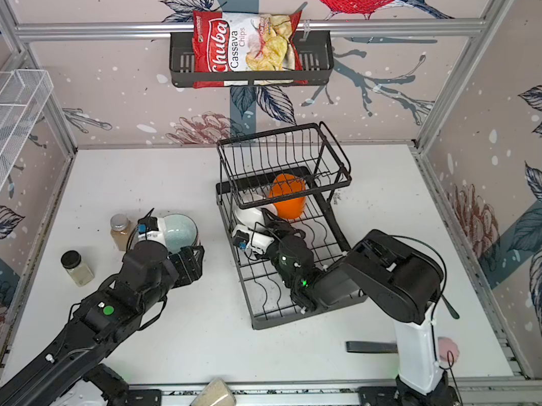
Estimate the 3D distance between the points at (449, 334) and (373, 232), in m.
0.47
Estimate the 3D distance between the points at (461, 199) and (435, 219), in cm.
10.7
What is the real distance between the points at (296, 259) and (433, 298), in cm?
25.2
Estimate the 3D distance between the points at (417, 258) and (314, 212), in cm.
48.4
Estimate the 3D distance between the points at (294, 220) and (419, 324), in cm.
50.2
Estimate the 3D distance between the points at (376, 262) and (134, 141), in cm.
90.5
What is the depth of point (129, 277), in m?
0.58
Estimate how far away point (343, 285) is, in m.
0.64
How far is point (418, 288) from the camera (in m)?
0.53
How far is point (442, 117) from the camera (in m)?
1.16
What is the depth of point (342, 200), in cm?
109.8
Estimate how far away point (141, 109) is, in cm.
116.8
